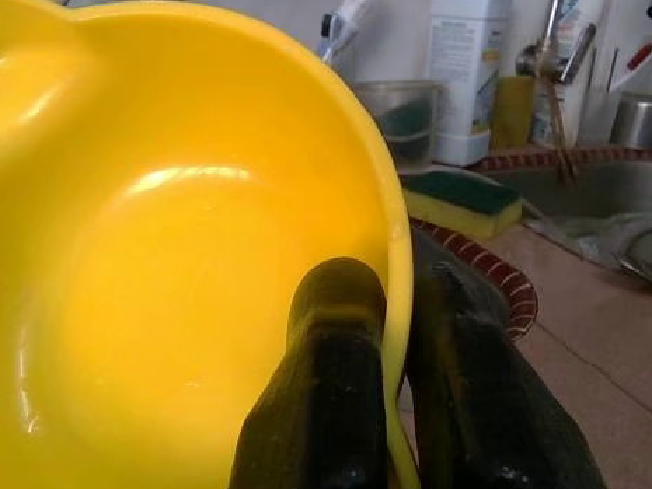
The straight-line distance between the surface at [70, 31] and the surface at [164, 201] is 4.4 cm.
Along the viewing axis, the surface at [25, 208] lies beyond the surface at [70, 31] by 2.6 cm.
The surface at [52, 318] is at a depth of 14.9 cm.
